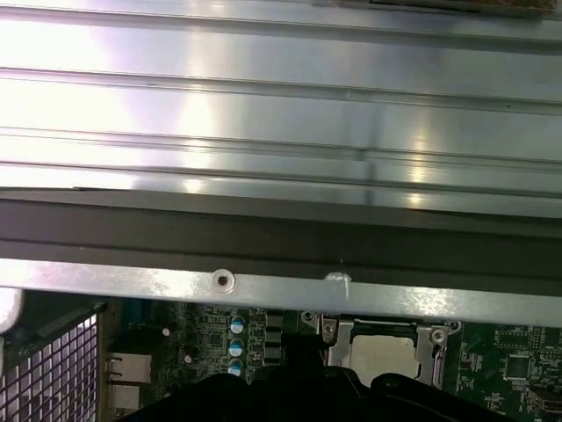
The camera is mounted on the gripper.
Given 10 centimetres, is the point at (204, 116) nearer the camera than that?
no

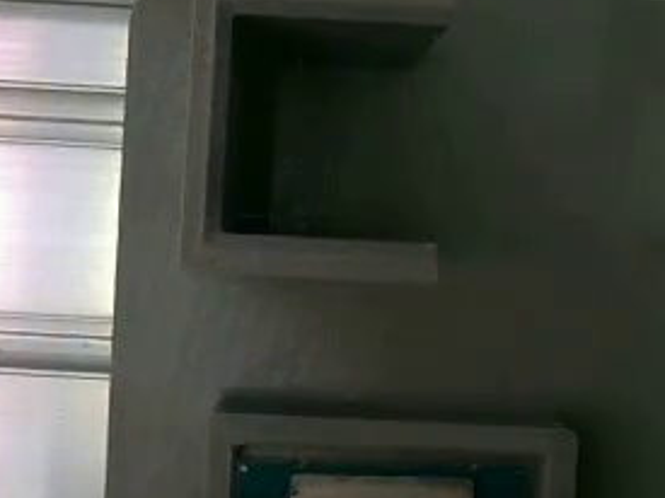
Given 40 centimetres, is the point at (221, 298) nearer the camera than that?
yes

